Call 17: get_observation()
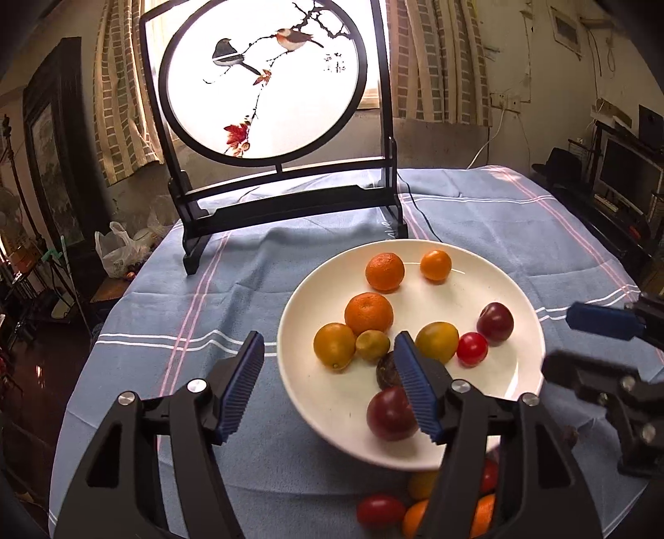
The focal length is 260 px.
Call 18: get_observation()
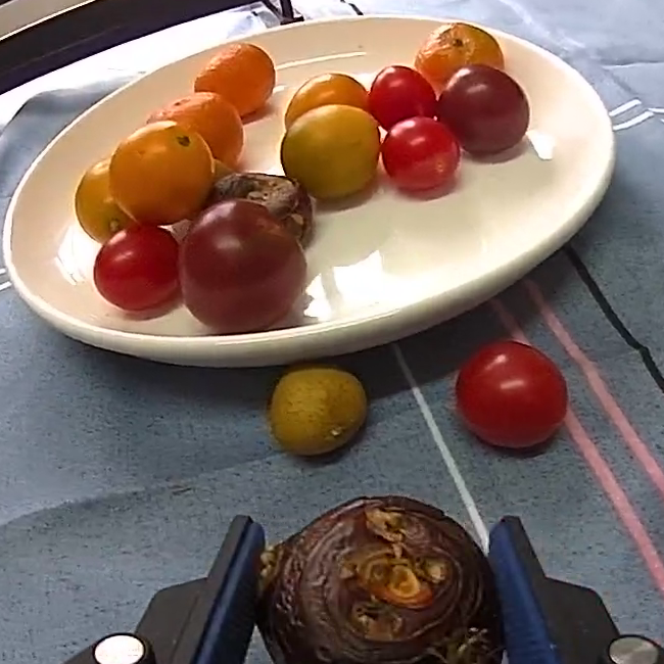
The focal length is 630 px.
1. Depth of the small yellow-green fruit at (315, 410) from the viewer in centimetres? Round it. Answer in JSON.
{"estimate_cm": 16}
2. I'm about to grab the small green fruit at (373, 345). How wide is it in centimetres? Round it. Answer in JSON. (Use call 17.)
{"estimate_cm": 3}
